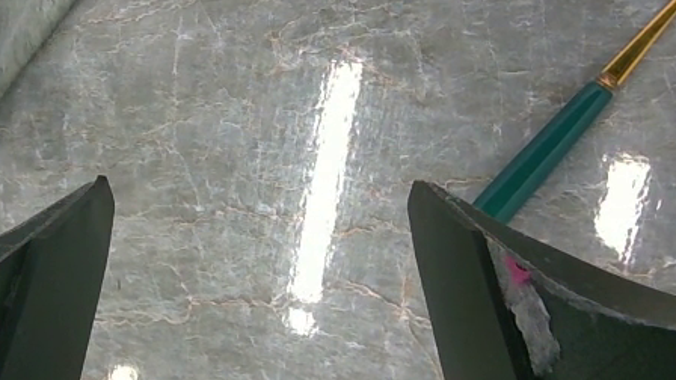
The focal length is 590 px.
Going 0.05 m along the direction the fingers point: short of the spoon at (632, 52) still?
yes
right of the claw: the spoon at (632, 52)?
yes
